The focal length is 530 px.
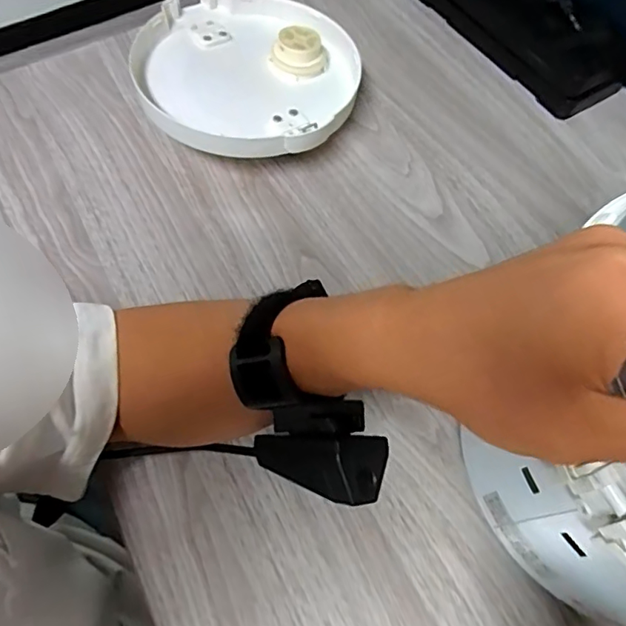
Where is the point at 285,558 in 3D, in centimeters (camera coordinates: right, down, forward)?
(-1.8, 15.5, 34.8)

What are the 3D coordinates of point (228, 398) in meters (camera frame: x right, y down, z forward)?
(-0.043, 0.043, 0.272)

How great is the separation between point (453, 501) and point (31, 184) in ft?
1.437

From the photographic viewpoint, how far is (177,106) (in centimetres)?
49.0

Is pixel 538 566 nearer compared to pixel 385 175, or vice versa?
pixel 538 566

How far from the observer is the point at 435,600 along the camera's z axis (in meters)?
0.342

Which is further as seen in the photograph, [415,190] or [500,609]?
[415,190]

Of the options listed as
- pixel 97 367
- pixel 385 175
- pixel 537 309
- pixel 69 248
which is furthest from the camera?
pixel 385 175

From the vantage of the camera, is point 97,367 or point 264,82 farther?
point 264,82

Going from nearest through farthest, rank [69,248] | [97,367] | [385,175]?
1. [97,367]
2. [69,248]
3. [385,175]

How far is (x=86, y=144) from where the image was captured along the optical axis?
1.619ft

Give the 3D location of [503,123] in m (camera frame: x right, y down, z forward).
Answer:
(0.185, -0.186, 0.512)

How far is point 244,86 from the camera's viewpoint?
0.501 meters

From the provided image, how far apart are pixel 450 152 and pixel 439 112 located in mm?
57

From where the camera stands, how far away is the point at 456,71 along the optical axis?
54.6 cm

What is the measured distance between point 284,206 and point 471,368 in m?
0.324

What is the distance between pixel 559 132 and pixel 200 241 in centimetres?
36.3

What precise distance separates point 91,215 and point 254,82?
201 mm

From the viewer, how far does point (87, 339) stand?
290 millimetres

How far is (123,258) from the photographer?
0.440 meters

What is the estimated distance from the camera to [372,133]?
1.650 feet

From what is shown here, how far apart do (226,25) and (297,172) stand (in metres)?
0.188

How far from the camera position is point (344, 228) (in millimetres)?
462
